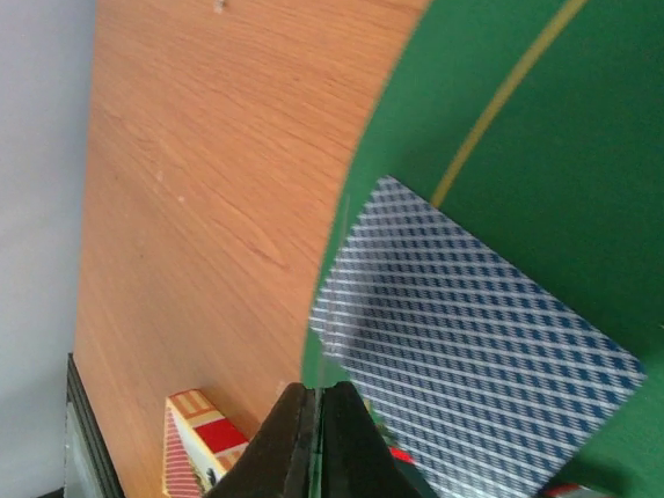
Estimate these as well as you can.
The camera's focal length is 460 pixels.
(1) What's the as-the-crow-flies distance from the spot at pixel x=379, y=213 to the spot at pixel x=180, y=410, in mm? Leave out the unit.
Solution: 173
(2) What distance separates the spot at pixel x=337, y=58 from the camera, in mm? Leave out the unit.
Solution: 157
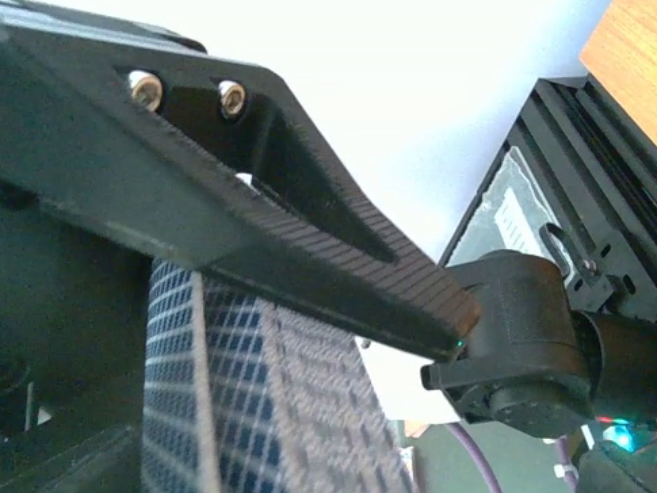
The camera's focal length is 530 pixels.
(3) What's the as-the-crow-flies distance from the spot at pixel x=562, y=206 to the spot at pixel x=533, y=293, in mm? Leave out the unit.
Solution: 202
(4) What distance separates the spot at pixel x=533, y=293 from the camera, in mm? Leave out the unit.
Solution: 256
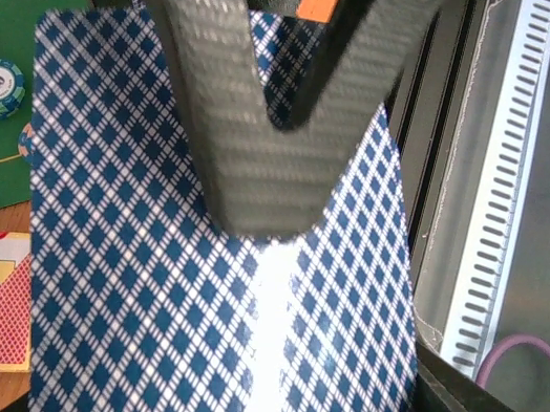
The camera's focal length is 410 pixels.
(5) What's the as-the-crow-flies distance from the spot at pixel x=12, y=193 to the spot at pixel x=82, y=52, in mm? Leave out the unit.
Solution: 290
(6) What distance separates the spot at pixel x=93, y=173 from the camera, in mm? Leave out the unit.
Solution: 58
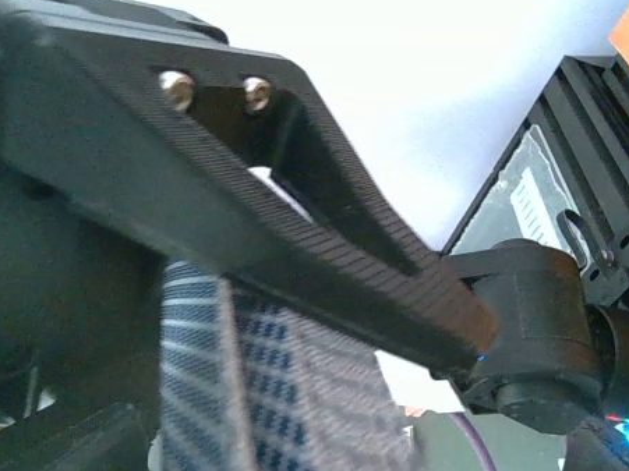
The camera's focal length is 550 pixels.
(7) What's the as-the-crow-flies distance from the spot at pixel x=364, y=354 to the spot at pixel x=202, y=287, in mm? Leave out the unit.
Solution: 28
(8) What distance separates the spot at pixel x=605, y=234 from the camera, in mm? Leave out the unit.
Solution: 383
